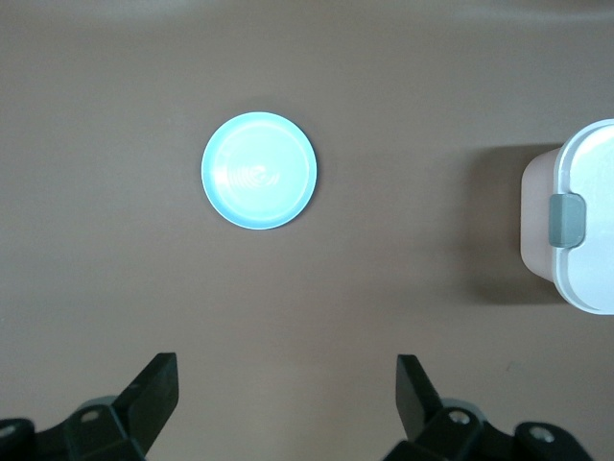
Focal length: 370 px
the spot at [119, 241] camera depth: 63.1 centimeters
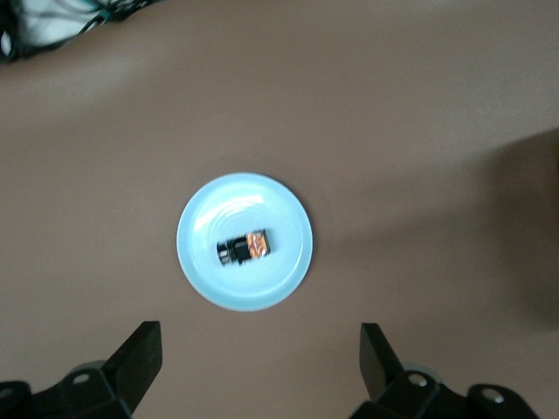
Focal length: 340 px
the spot at [295, 175] camera depth: 46.6 centimeters
